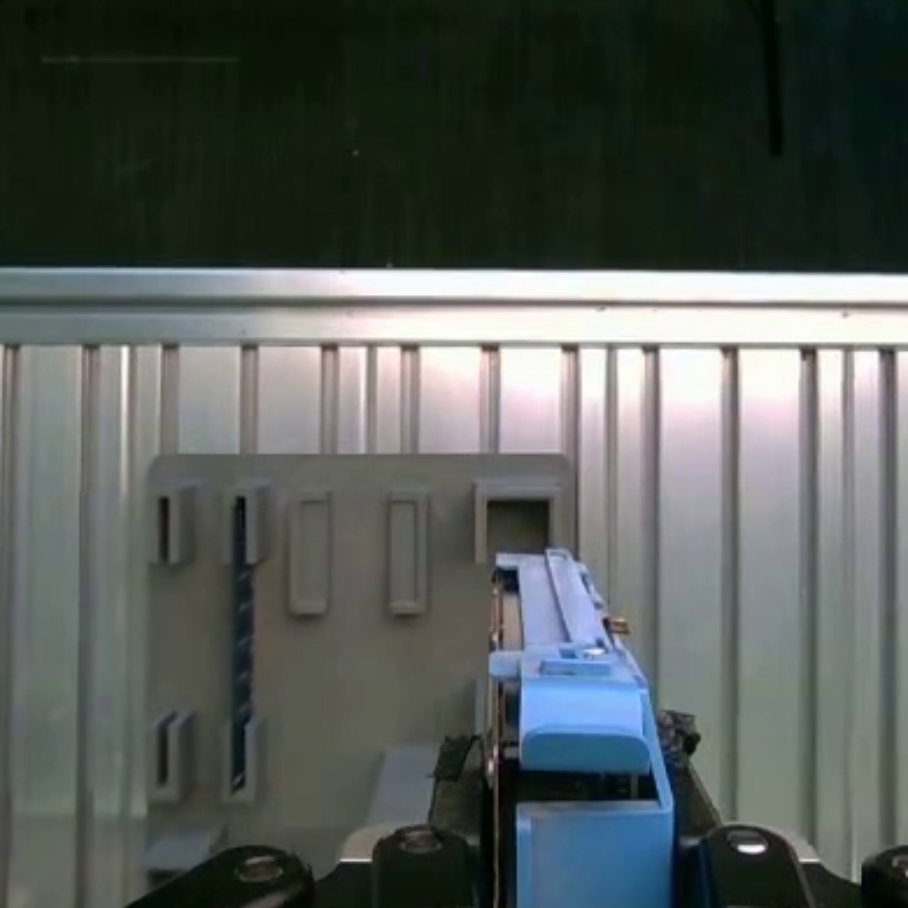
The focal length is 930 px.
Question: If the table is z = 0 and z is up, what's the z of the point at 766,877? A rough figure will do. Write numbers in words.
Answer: Three hundred forty-seven millimetres

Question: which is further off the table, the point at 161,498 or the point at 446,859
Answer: The point at 446,859

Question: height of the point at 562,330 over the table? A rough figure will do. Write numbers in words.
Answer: Zero millimetres

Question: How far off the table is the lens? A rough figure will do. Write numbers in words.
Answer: Four hundred fifty-six millimetres

